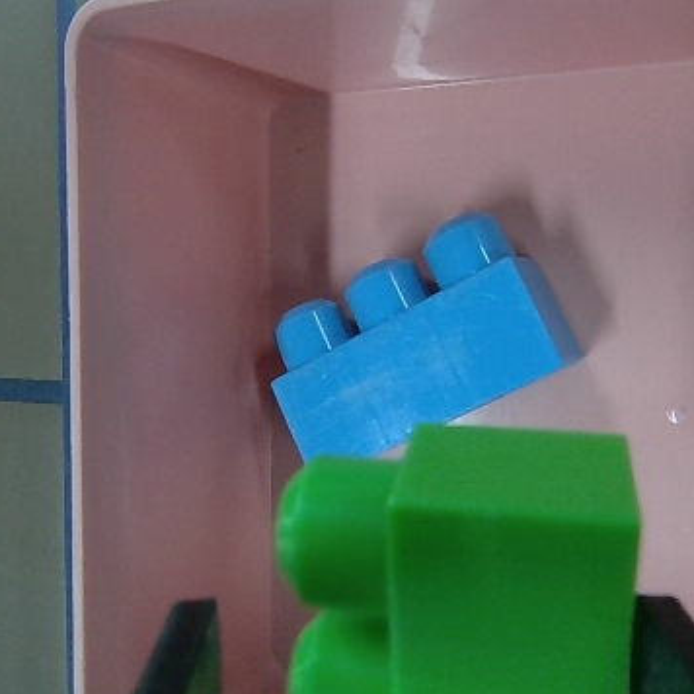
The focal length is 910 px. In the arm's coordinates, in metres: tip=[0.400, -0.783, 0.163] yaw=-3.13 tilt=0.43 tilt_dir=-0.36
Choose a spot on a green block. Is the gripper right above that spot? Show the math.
Green block: at (464, 650)
Where the gripper would land: (421, 636)
Gap right in the image ≈ 0.014 m
Gap up in the image ≈ 0.006 m
Image right, in the arm's axes = (cos(yaw), sin(yaw)) = (cos(-3.13), sin(-3.13)) = (-1.000, -0.012)
Image up, in the arm's axes = (-sin(yaw), cos(yaw)) = (0.012, -1.000)
Move = gap right × image right + gap up × image up = 0.014 × (-1.000, -0.012) + 0.006 × (0.012, -1.000) = (-0.014, -0.006) m
Target = tip + move = (0.400, -0.783) + (-0.014, -0.006) = (0.386, -0.789) m
Distance to move = √((-0.014)² + (-0.006)²) = 0.015 m
Lined up (within 0.02 m)? 0.015 < 0.02, so yes
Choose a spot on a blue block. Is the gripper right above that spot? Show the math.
Blue block: at (431, 357)
Where the gripper would land: (421, 636)
Gap right in the image ≈ -0.037 m
Gap up in the image ≈ 0.048 m
Image right, in the arm's axes = (cos(yaw), sin(yaw)) = (cos(-3.13), sin(-3.13)) = (-1.000, -0.012)
Image up, in the arm's axes = (-sin(yaw), cos(yaw)) = (0.012, -1.000)
Move = gap right × image right + gap up × image up = -0.037 × (-1.000, -0.012) + 0.048 × (0.012, -1.000) = (0.038, -0.048) m
Target = tip + move = (0.400, -0.783) + (0.038, -0.048) = (0.438, -0.831) m
Distance to move = √(0.038² + (-0.048)²) = 0.061 m
Lined up (within 0.02 m)? 0.061 ≥ 0.02, so no
